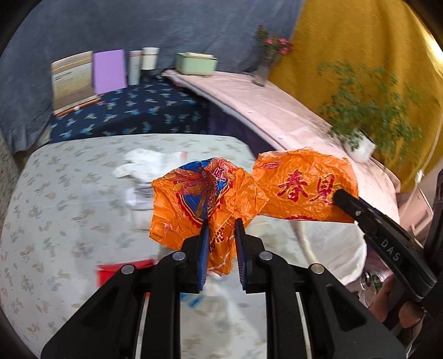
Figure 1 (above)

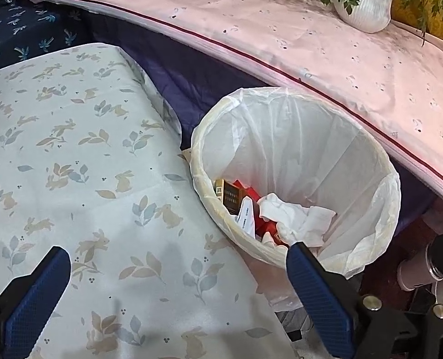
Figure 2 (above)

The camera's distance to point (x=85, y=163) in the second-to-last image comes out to 29.4 cm.
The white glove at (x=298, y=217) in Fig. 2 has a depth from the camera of 40.2 cm.
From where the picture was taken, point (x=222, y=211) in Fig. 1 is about 11.3 cm away.
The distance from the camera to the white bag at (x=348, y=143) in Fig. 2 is 35.9 cm.
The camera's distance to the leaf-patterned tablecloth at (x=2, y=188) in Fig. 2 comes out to 21.9 cm.
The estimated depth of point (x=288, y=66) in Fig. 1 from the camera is 92.0 cm.
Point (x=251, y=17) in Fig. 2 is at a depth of 47.3 cm.
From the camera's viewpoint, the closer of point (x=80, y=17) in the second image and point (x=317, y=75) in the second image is point (x=317, y=75) in the second image.
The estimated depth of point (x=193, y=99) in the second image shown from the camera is 72.1 cm.
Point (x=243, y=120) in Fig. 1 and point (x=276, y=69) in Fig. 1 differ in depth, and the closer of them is point (x=243, y=120) in Fig. 1.
